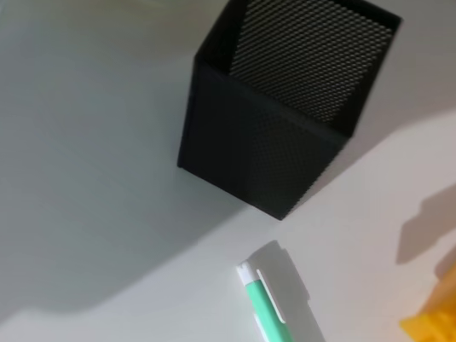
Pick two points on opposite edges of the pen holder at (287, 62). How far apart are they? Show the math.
Physical span ≈ 7.2 cm
Edges: (198, 51), (355, 126)
Span in the image = √((355 − 198)² + (126 − 51)²) = 174 px
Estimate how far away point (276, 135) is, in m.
0.230
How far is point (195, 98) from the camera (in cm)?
23.8
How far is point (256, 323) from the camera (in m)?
0.278
